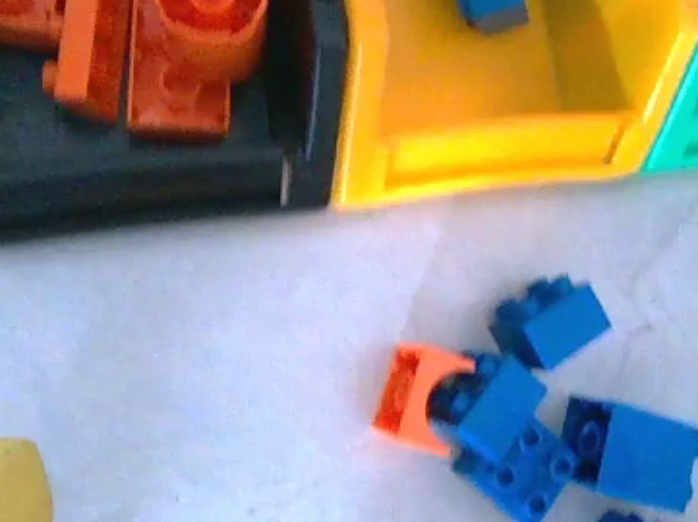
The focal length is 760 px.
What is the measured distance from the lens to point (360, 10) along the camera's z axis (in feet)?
0.667

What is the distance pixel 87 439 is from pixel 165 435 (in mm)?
24

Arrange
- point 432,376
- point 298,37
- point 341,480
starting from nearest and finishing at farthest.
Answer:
point 298,37, point 432,376, point 341,480

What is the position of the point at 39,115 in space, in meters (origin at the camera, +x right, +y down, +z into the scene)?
(-0.101, -0.049, 0.256)

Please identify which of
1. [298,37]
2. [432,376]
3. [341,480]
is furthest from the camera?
[341,480]

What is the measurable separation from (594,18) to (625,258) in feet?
0.332

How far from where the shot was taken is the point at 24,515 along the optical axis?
0.312 feet

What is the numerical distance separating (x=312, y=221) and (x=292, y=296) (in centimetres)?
2.8

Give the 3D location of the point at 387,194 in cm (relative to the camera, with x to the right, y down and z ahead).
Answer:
(1.3, -2.2, 24.8)

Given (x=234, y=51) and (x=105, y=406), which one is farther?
(x=105, y=406)

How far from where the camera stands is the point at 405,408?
255 mm

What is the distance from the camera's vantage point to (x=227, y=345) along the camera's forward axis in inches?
10.62

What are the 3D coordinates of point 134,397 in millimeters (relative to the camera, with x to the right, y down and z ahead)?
(-70, 44, 261)

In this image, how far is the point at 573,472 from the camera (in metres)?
0.277

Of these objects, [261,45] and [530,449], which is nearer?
[261,45]

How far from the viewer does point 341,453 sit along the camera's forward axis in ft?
0.907

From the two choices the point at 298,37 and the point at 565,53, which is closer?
the point at 298,37

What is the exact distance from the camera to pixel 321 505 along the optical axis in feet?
0.897

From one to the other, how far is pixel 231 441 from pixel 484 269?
112 millimetres

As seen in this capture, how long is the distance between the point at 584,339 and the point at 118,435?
161 millimetres

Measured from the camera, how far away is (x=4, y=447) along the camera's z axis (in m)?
0.092

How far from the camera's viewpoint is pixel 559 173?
26.6 centimetres

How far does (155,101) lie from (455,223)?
11.9 centimetres
